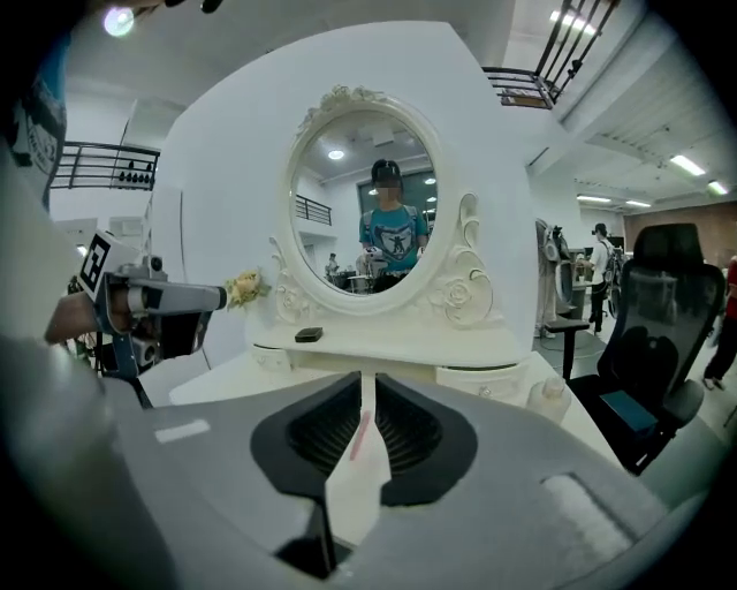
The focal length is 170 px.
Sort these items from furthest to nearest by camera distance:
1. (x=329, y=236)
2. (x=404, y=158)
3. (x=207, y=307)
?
(x=329, y=236), (x=404, y=158), (x=207, y=307)

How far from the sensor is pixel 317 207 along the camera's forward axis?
1.677ft

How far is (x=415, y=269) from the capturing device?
0.41 m

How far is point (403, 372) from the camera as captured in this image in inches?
16.02

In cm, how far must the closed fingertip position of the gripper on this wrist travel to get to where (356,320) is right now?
38.1

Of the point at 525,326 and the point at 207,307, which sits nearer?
the point at 207,307

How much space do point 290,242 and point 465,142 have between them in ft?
1.86

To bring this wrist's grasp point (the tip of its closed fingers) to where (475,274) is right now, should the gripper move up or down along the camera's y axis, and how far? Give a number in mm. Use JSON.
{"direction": "up", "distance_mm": 87}

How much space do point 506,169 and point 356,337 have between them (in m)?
0.57

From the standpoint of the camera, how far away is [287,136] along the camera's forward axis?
0.47 meters

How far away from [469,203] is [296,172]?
1.736 feet

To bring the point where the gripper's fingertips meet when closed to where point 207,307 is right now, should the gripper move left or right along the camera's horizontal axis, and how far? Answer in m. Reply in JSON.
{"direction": "left", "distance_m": 0.148}

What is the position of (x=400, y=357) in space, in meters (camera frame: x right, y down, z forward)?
(0.065, 0.136, 0.332)

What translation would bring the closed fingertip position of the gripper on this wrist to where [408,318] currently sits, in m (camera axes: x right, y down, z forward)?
(0.110, 0.020, 0.325)

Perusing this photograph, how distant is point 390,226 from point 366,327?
28.5 centimetres

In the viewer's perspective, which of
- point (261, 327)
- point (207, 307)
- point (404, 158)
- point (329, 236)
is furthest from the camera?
point (261, 327)

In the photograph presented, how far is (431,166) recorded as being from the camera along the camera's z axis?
37.2cm

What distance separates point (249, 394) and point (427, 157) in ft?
2.48

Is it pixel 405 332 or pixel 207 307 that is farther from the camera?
pixel 405 332

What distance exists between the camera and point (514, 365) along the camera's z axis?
0.24 meters

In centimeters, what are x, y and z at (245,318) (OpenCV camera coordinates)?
(-46.0, 10.9, 57.5)

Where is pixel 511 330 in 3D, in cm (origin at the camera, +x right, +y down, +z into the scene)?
(35.2, 9.9, 34.9)

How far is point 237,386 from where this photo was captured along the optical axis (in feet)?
1.25

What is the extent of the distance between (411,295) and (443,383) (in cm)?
20.7

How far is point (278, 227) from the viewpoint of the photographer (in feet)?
1.71

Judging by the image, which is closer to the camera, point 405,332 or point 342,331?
point 405,332

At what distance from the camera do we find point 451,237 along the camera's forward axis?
359mm
